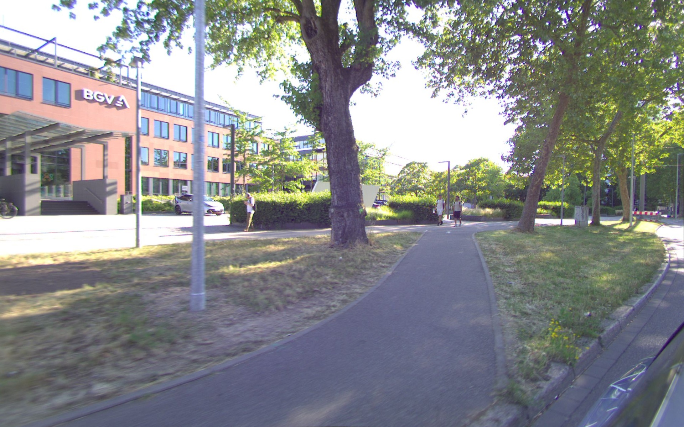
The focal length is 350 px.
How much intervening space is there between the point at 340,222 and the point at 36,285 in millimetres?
6433

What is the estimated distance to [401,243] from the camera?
10.9 meters

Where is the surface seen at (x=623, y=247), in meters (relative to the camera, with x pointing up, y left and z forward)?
(-1.29, -10.06, 12.44)

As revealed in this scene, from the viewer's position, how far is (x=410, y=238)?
1237 cm

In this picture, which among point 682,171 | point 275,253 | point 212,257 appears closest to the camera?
point 212,257

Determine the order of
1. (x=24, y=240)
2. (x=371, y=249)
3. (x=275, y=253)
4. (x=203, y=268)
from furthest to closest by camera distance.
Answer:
(x=24, y=240) → (x=371, y=249) → (x=275, y=253) → (x=203, y=268)

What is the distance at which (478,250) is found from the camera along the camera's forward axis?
32.4 ft

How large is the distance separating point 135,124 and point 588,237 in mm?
41578

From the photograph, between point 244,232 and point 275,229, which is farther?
point 275,229

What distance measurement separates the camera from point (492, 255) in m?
9.06

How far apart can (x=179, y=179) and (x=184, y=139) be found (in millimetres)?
5663

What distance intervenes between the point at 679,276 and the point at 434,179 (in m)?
43.9

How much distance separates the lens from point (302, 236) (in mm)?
11892

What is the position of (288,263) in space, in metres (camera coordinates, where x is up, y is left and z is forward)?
(-1.07, 1.01, 7.30)

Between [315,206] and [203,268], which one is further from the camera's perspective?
[315,206]

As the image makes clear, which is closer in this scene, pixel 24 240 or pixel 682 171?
pixel 24 240

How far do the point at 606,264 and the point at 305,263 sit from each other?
723cm

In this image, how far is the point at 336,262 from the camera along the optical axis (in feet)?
24.6

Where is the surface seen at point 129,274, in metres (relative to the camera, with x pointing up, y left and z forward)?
(-1.05, 3.48, 5.90)

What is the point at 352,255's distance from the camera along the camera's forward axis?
321 inches

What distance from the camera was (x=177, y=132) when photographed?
1983 inches

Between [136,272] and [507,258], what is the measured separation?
26.7 ft

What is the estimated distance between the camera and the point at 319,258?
7.88m
